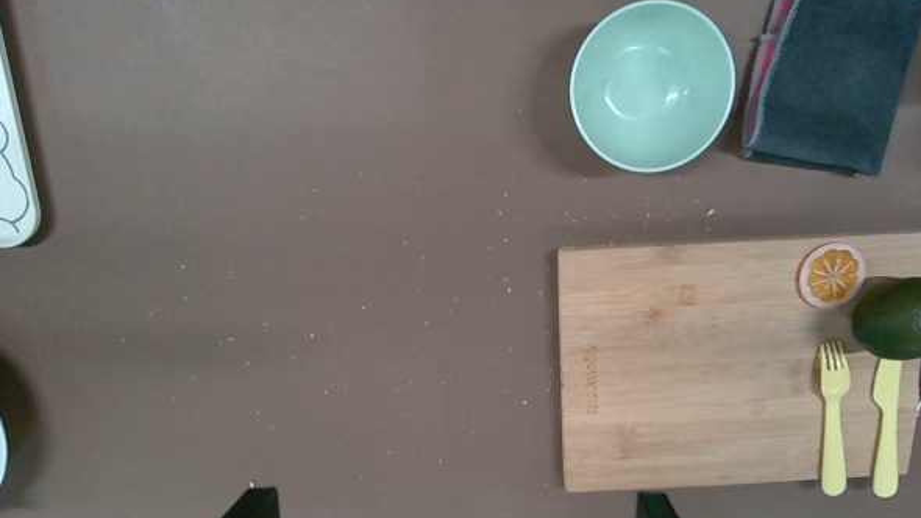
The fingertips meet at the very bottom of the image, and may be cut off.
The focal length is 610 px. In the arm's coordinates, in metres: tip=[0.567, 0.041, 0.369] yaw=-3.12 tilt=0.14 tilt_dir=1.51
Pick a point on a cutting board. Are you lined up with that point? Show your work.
Cutting board: pixel (689, 339)
Where the gripper would land: (490, 245)
Gap right in the image ≈ 0.172 m
Gap up in the image ≈ -0.084 m
Image right, in the arm's axes = (cos(yaw), sin(yaw)) = (cos(-3.12), sin(-3.12)) = (-1.000, -0.022)
Image up, in the arm's axes = (-sin(yaw), cos(yaw)) = (0.022, -1.000)
Move = gap right * image right + gap up * image up = 0.172 * (-1.000, -0.022) + (-0.084) * (0.022, -1.000) = (-0.174, 0.080) m
Target = tip + move = (0.567, 0.041) + (-0.174, 0.080) = (0.393, 0.121) m
Distance to move = sqrt((-0.174)^2 + 0.080^2) = 0.192 m
Lined up (within 0.02 m)? 0.192 >= 0.02, so no
